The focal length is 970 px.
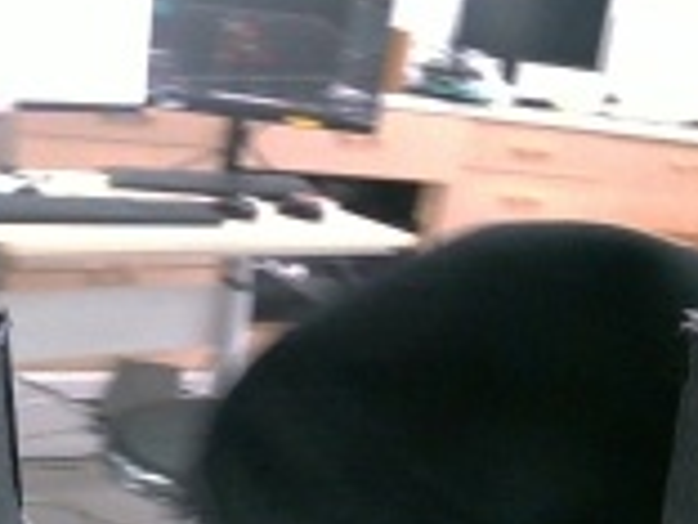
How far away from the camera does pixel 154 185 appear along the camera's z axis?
6.238 feet

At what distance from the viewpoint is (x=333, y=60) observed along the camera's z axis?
6.753 feet

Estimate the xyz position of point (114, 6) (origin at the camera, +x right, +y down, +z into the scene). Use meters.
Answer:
(-0.426, -0.458, 1.746)

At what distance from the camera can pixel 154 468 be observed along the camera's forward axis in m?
1.222

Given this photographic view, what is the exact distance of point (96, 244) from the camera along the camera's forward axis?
4.733ft

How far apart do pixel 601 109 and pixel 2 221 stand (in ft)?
8.692

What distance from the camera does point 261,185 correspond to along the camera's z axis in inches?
79.63

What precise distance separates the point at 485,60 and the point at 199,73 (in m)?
1.751

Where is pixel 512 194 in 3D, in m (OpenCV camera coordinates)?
(0.506, -0.208, 3.176)

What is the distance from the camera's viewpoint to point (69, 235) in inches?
57.17

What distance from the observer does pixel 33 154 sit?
8.146 ft

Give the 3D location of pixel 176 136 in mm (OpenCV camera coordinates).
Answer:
(-467, -334, 2602)

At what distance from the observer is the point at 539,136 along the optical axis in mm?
3190

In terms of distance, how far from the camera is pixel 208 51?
6.331 ft
